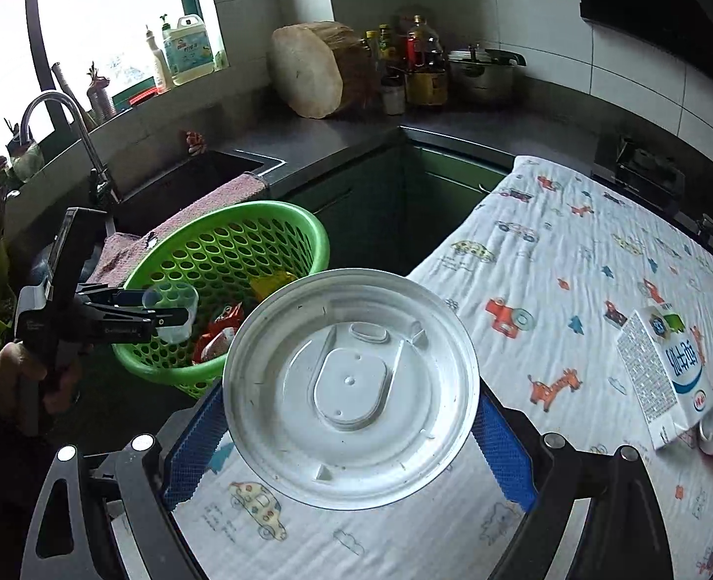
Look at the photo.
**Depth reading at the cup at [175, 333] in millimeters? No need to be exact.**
roughly 259 mm

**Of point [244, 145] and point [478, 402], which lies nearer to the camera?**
point [478, 402]

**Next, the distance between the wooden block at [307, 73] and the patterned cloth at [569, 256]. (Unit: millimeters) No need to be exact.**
roughly 753 mm

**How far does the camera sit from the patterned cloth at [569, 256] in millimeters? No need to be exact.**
roughly 267 mm

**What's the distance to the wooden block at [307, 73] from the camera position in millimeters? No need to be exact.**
roughly 655 mm

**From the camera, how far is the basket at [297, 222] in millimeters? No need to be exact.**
roughly 352 mm

